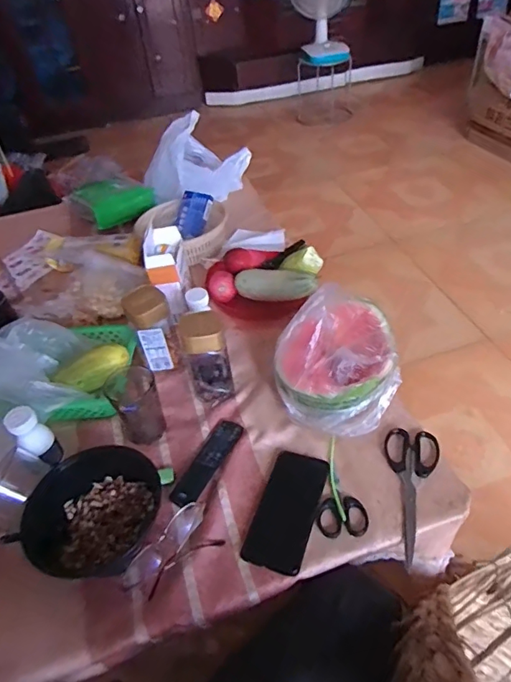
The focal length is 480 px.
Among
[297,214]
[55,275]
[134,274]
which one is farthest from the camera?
[297,214]

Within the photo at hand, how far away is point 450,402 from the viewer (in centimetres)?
129.2

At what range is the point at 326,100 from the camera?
2635 mm

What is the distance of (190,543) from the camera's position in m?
0.611

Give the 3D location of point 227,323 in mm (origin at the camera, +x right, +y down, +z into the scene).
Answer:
(-53, -33, 916)

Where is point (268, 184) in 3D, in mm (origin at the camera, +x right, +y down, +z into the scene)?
(56, -664, 2029)

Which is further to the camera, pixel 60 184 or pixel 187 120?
pixel 60 184

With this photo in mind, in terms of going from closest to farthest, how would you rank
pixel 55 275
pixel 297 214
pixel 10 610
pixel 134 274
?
pixel 10 610 < pixel 134 274 < pixel 55 275 < pixel 297 214

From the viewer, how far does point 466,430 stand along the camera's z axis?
115.6 centimetres

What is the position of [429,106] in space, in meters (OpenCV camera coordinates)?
(0.855, -1.155, 2.330)

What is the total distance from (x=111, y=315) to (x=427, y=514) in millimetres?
676

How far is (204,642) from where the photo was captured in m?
0.661

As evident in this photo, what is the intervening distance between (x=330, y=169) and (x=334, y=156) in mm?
104

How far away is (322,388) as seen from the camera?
632 mm

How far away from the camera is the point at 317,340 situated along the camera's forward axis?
0.661 meters

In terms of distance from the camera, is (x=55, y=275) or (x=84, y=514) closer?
(x=84, y=514)

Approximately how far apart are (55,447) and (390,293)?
110.1 centimetres

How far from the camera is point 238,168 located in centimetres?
125.5

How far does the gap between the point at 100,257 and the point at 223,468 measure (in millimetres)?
527

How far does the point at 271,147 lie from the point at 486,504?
70.91 inches

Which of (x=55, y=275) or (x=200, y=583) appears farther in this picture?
(x=55, y=275)

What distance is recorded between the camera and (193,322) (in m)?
0.717

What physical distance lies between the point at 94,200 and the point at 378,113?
172.9cm
